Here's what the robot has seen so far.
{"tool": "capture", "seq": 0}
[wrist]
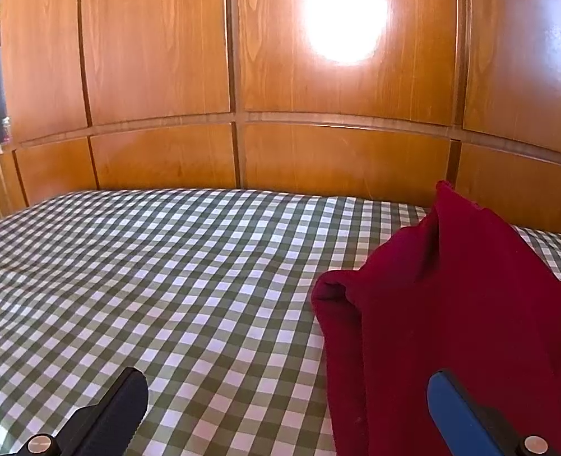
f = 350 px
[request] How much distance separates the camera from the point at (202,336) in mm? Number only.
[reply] 297
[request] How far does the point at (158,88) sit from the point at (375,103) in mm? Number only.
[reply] 461
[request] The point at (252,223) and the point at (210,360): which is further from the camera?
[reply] point at (252,223)
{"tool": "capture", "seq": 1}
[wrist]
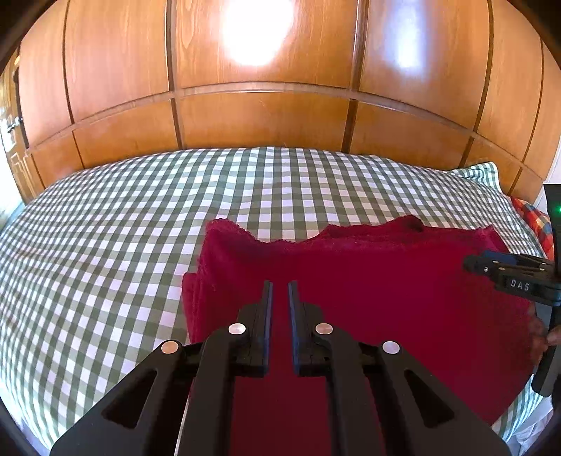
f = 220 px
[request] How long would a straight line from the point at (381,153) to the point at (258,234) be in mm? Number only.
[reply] 398
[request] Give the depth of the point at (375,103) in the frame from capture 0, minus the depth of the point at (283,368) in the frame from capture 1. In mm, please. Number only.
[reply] 434
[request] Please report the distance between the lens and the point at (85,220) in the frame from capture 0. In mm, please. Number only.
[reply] 546
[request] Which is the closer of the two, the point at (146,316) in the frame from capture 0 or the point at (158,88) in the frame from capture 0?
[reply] point at (146,316) in the frame from capture 0
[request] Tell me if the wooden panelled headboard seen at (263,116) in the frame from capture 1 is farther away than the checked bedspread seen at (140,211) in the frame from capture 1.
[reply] Yes.
